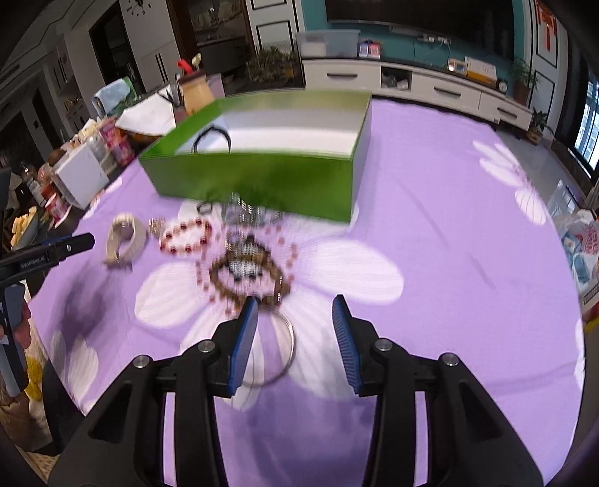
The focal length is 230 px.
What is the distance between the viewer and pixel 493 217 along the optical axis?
19.8 cm

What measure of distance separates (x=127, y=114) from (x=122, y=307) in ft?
1.733

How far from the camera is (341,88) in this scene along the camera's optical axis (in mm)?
1498

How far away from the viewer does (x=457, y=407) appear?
0.042 metres

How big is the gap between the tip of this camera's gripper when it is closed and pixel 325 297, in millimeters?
52

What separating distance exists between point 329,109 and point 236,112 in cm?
17.5

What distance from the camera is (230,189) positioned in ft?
0.768

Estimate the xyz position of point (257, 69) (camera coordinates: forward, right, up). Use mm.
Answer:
(1558, -336, 1513)

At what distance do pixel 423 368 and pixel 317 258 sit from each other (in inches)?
5.51

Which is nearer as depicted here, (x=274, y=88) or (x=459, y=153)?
(x=459, y=153)

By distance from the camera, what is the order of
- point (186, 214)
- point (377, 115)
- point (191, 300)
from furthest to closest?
1. point (377, 115)
2. point (186, 214)
3. point (191, 300)

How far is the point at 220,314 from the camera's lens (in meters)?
0.177

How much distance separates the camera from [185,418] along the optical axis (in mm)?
43

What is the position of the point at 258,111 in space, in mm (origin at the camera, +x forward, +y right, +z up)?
(355, -66, 232)

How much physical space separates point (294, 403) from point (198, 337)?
9.2cm

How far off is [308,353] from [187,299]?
0.384 ft

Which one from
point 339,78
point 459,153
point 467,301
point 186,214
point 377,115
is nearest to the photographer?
point 467,301

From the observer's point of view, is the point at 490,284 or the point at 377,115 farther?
the point at 377,115

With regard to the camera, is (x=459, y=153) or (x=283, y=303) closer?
(x=283, y=303)

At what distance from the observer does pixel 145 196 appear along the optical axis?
310mm

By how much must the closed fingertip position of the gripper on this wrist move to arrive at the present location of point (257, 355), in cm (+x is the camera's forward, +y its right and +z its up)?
(2.4, -3.0, -4.5)

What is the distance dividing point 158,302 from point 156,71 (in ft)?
10.506

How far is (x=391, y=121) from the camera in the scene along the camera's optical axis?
362 mm

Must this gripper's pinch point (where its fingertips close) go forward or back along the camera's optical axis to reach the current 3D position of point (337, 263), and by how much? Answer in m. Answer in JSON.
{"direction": "forward", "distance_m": 0.065}

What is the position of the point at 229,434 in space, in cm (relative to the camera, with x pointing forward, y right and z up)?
(11.5, -4.7, -13.4)

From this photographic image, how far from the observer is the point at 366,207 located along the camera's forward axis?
0.230 m

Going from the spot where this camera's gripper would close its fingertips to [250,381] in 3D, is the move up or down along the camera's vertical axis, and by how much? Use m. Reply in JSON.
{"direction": "down", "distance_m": 0.062}
